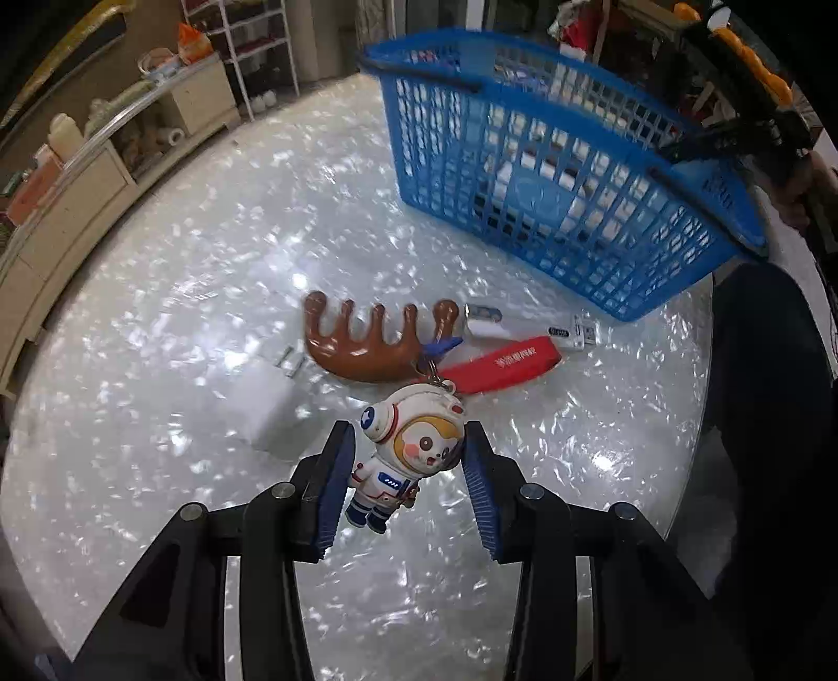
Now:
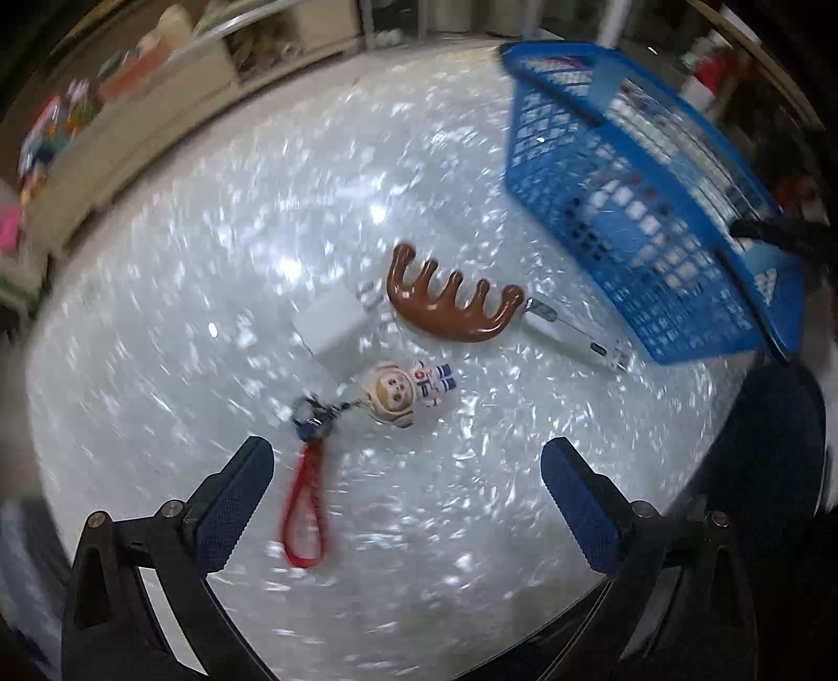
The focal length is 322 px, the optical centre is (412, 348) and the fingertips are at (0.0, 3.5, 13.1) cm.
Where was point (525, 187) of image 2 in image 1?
[425, 195]
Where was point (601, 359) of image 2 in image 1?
[565, 342]
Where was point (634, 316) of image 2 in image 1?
[583, 285]
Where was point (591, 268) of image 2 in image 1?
[521, 253]
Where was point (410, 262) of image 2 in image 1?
[324, 311]
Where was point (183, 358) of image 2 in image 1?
[128, 480]
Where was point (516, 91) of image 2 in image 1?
[386, 91]
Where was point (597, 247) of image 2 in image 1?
[520, 227]
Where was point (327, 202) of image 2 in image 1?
[226, 274]
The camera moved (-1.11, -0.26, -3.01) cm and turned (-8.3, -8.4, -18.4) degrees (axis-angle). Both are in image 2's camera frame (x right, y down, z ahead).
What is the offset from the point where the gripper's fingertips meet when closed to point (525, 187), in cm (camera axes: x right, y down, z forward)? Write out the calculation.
Same point in image 1: (425, 195)
Lens distortion: too large to triangulate
Depth ≈ 23.2 cm
Right of the camera ≈ 9.4 cm
Down from the camera ≈ -13.3 cm
Offset = (right, down, depth) − fingertips = (9.4, -13.3, 23.2) − (0.0, 3.5, 13.1) = (9.4, -16.8, 10.1) cm
Between the fingers? no
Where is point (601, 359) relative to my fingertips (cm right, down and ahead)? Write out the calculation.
Same point in image 1: (565, 342)
Lens distortion: too large to triangulate
Depth ≈ 21.6 cm
Right of the camera ≈ 14.4 cm
Down from the camera ≈ 0.9 cm
Offset = (right, down, depth) − fingertips = (14.4, 0.9, 21.6) − (0.0, 3.5, 13.1) = (14.4, -2.6, 8.5) cm
Between the fingers? no
